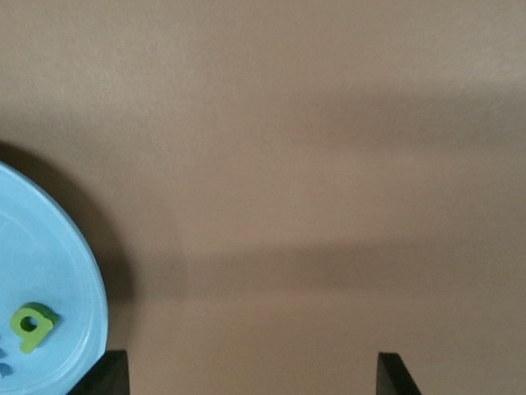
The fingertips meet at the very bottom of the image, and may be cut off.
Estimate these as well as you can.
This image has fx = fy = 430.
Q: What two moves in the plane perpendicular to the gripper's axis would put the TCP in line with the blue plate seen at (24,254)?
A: Left: 15.0 centimetres, then up: 2.9 centimetres
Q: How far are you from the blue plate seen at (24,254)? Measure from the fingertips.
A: Around 18.4 centimetres
